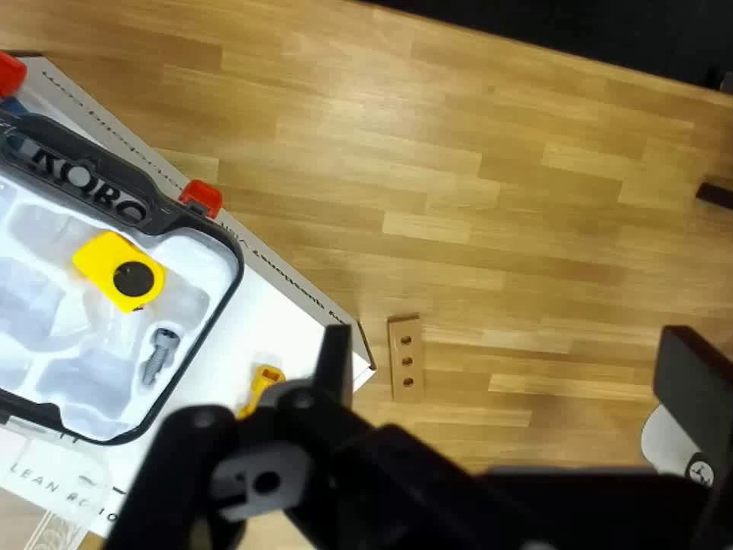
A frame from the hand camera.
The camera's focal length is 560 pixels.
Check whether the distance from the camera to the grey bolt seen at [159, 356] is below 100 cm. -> Yes
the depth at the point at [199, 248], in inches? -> 17.8 in
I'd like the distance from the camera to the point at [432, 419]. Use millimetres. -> 748 mm
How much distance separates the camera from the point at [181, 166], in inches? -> 22.8 in
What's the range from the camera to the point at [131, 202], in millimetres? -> 458 mm
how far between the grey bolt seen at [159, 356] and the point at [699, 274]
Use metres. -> 0.669 m
